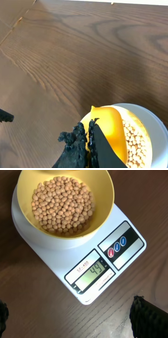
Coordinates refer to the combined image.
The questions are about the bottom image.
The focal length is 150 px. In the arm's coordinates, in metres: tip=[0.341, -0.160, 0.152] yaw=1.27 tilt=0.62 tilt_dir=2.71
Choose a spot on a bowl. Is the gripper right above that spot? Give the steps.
Bowl: at (103, 198)
Going straight down, the gripper lands at: (60, 290)
Gap right in the image ≈ 0.054 m
Gap up in the image ≈ 0.127 m
Image right, in the arm's axes = (cos(yaw), sin(yaw)) = (cos(1.27), sin(1.27)) = (0.296, 0.955)
Image up, in the arm's axes = (-sin(yaw), cos(yaw)) = (-0.955, 0.296)
Move = gap right × image right + gap up × image up = 0.054 × (0.296, 0.955) + 0.127 × (-0.955, 0.296) = (-0.105, 0.089) m
Goal = tip + move = (0.341, -0.160) + (-0.105, 0.089) = (0.236, -0.071) m
Length of the move = √((-0.105)² + 0.089²) = 0.138 m
Lined up (within 0.02 m)? 0.138 ≥ 0.02, so no
